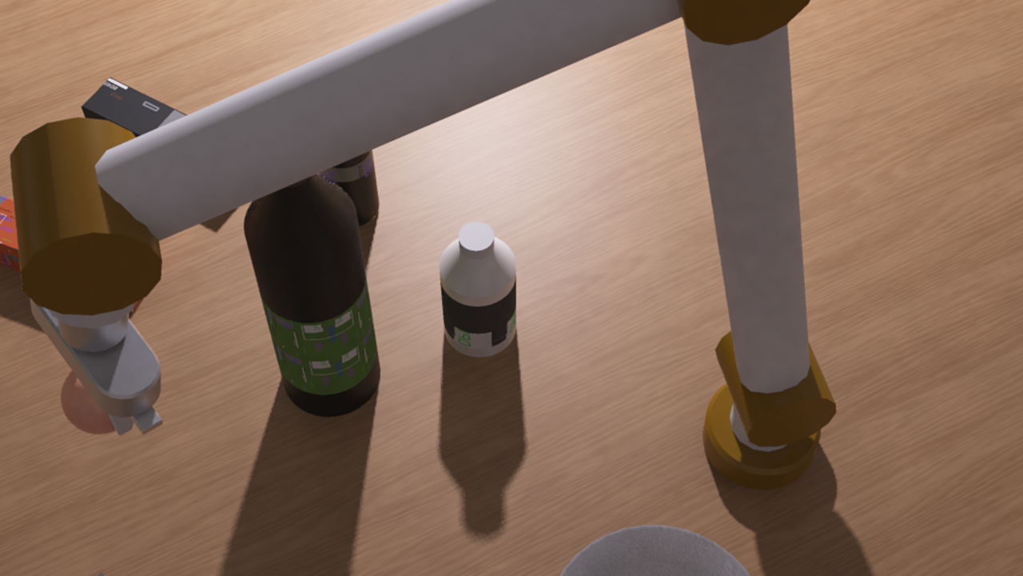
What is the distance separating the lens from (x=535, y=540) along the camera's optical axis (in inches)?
50.29

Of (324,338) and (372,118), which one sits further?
(324,338)

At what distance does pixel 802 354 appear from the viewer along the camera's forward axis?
116.8 centimetres

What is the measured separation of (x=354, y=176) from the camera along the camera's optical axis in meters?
1.391

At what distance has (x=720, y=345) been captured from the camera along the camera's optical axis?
1.248 metres

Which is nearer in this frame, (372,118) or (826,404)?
(372,118)

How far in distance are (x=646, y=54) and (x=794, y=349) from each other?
0.526 m

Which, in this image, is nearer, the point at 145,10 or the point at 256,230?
the point at 256,230

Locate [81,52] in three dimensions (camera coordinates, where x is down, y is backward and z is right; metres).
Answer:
(-0.246, -1.588, -0.450)

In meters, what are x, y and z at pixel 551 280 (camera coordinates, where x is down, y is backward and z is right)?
(-0.007, -1.424, 0.037)

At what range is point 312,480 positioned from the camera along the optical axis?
1310 mm

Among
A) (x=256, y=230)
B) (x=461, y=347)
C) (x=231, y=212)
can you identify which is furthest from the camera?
(x=231, y=212)

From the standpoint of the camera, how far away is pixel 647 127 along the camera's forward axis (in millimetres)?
1526

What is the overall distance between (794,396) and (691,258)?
27.5 cm

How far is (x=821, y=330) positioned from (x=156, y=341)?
61.0 centimetres

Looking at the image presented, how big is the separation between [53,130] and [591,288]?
675mm

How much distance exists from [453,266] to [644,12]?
0.532 metres

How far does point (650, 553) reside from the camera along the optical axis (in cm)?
125.7

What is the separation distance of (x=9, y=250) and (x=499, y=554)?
0.539 metres

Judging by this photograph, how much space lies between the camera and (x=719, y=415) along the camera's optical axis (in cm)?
130.3

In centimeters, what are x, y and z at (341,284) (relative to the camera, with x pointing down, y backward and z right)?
(-0.3, -119.1, -13.3)

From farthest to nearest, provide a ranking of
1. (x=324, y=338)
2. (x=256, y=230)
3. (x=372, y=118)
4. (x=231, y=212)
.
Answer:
(x=231, y=212), (x=324, y=338), (x=256, y=230), (x=372, y=118)

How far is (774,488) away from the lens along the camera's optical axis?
1.297 metres
